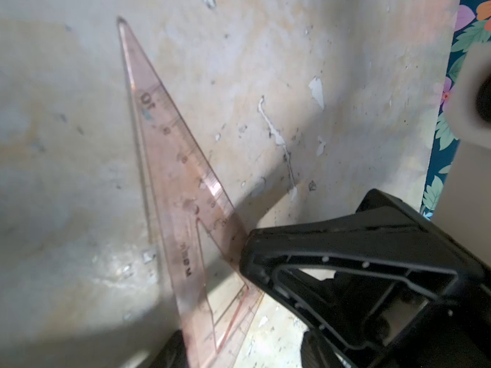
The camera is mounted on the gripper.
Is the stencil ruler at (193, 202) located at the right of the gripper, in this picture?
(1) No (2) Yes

1

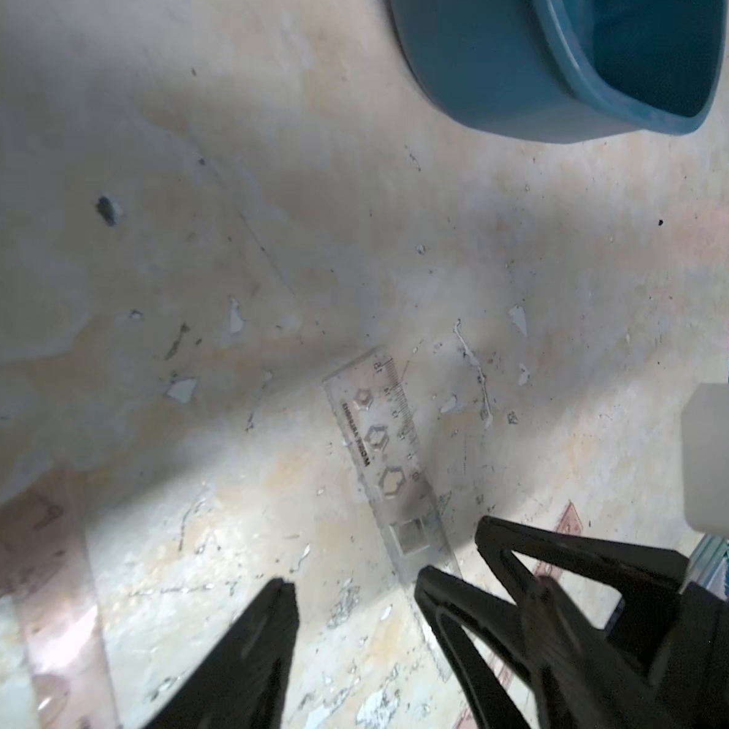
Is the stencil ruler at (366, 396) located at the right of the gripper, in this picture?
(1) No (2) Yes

1

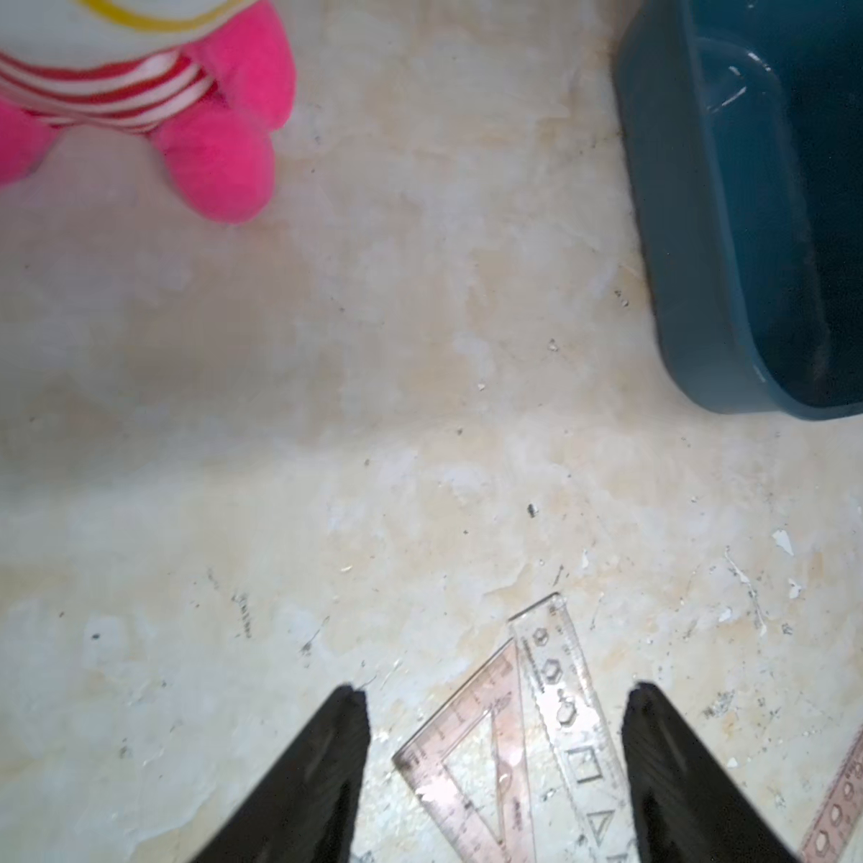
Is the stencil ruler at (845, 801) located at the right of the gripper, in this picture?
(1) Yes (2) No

1

